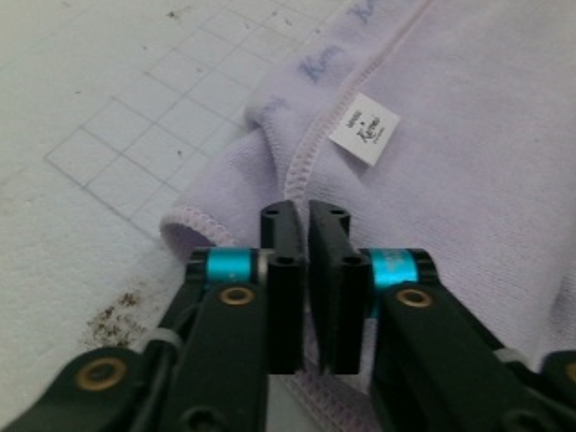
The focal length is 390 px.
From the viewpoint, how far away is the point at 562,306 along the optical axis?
0.12 metres

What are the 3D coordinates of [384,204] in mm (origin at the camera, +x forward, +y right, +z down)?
(139, 33, -4)

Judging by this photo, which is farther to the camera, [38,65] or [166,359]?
[38,65]

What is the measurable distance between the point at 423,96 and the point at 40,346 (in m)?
0.18

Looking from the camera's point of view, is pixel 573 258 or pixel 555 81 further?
pixel 555 81

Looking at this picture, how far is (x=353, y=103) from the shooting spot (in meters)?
0.16

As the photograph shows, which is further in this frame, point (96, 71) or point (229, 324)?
point (96, 71)

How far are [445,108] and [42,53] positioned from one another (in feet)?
0.62

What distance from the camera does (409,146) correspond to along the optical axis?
6.40 inches

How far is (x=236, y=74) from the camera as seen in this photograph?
0.18 meters

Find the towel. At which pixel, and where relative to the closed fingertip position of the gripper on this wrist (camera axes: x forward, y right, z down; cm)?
(495, 180), offset (3.8, 7.6, -2.1)

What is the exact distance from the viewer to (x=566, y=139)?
6.69 inches

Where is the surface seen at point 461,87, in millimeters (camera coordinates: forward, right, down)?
(182, 78, -58)

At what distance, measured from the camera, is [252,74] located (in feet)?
0.58

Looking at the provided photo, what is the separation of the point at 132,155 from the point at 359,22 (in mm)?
129

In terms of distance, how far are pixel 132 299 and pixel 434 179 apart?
0.384ft

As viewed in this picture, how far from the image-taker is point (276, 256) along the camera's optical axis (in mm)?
83

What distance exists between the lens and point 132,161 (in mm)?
152

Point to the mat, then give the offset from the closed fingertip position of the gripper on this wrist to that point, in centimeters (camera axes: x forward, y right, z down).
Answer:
[17, 108], offset (4.7, -11.9, -5.4)
